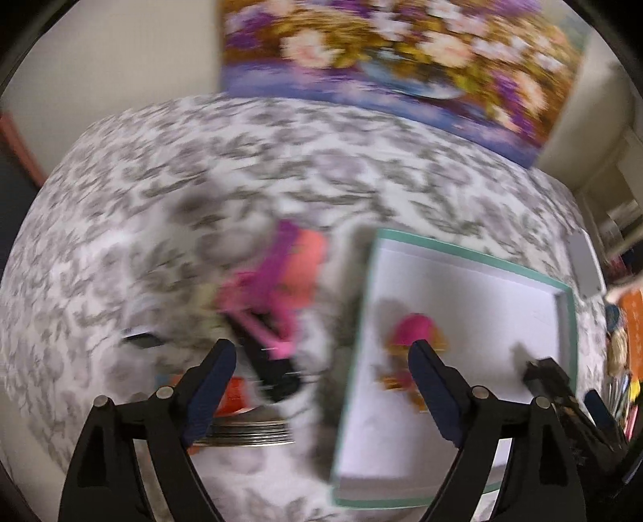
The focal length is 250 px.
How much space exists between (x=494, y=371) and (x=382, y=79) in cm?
40.6

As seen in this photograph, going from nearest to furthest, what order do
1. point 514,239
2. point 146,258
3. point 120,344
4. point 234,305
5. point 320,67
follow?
point 234,305 < point 120,344 < point 146,258 < point 514,239 < point 320,67

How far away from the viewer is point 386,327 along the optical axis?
199mm

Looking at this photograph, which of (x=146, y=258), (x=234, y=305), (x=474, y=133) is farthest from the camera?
(x=474, y=133)

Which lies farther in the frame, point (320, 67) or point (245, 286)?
point (320, 67)

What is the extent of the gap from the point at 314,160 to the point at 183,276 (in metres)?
0.183

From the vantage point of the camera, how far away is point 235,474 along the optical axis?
0.482 ft

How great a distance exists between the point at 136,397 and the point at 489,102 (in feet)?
1.931

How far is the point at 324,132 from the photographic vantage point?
291 mm

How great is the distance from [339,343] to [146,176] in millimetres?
327

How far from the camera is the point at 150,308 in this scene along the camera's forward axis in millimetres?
196

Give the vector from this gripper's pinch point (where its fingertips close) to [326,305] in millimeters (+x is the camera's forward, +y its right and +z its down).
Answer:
(76, 5, -10)

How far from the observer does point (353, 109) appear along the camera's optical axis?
0.319 meters

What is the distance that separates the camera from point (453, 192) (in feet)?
0.863

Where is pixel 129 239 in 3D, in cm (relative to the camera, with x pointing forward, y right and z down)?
(22.0, -21.9, -4.2)

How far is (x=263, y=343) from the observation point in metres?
0.144

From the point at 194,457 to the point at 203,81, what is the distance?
581 millimetres

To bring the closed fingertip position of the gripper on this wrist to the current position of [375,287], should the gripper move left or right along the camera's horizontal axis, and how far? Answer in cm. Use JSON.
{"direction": "right", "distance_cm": 4.9}

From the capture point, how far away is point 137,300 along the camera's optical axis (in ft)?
0.646

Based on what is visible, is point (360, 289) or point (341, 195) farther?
point (341, 195)

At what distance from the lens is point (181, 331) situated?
19.1 cm

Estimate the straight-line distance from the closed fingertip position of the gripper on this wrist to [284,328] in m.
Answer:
0.041

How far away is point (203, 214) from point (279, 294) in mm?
137

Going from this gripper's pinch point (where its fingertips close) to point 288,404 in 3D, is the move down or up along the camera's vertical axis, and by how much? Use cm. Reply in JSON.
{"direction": "down", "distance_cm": 6.7}

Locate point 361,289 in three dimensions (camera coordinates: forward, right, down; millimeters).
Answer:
(213, 35, 12)

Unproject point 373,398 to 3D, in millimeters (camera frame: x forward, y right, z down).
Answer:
(176, 42, 97)
